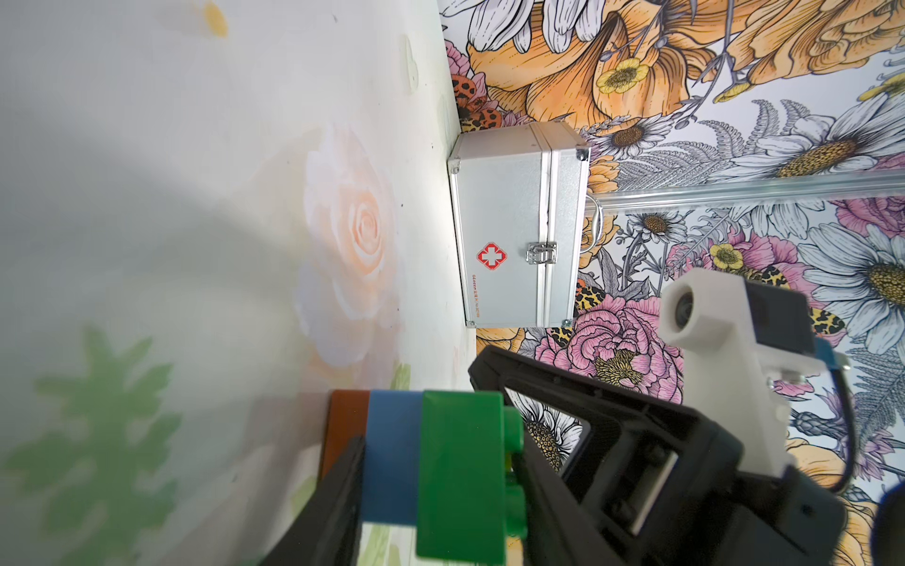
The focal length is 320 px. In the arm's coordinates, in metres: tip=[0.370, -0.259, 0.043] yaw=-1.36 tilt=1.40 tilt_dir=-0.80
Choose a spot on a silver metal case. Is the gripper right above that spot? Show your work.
Silver metal case: at (520, 168)
Spot straight below the gripper: (318, 442)
Error right in the image ≈ 0.273 m
Error up in the image ≈ 0.187 m
Image right, in the arm's axes = (cos(yaw), sin(yaw)) = (cos(-1.36), sin(-1.36)) = (0.209, -0.978)
Image up, in the arm's axes = (-sin(yaw), cos(yaw)) = (0.978, 0.209)
Move = error right × image right + error up × image up = 0.273 × (0.209, -0.978) + 0.187 × (0.978, 0.209) = (0.240, -0.228) m
Target = tip + move = (0.370, -0.259) + (0.240, -0.228) = (0.610, -0.487) m
Length of the move = √(0.240² + (-0.228)²) = 0.331 m
Lined up (within 0.02 m)? 0.331 ≥ 0.02, so no
